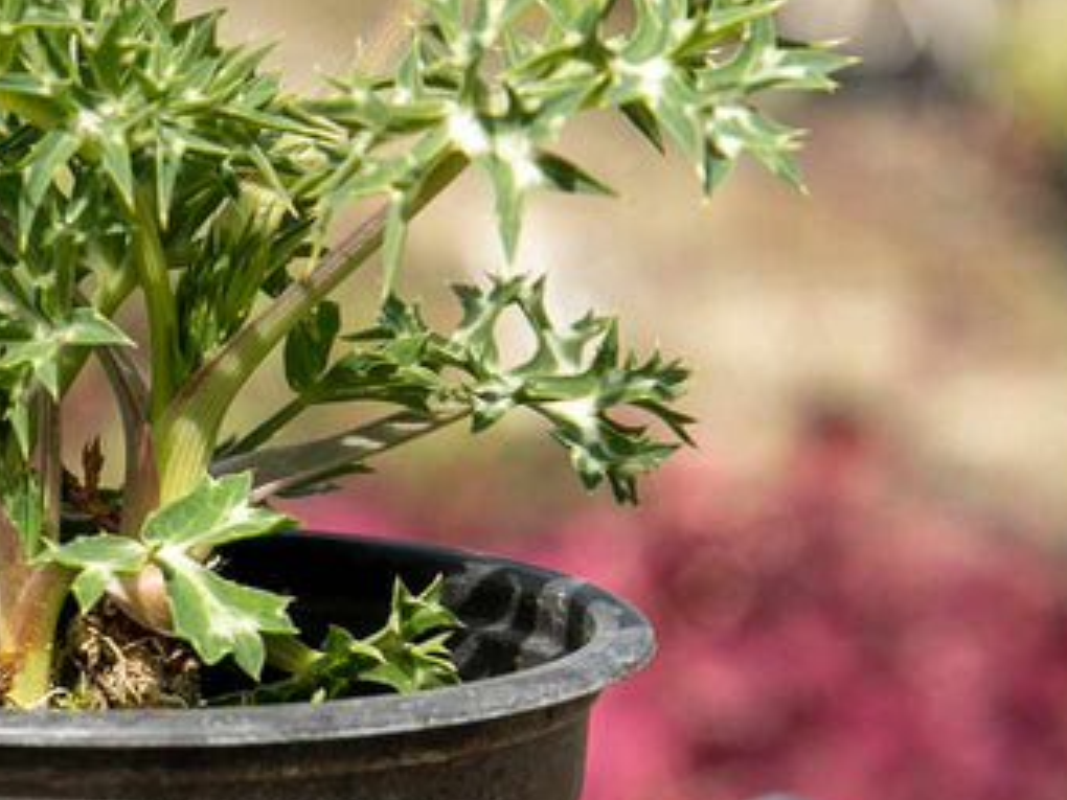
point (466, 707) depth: 47.6 centimetres
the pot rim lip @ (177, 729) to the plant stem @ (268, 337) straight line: 5.2 centimetres
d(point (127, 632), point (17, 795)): 3.9 centimetres
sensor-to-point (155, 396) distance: 50.3 centimetres
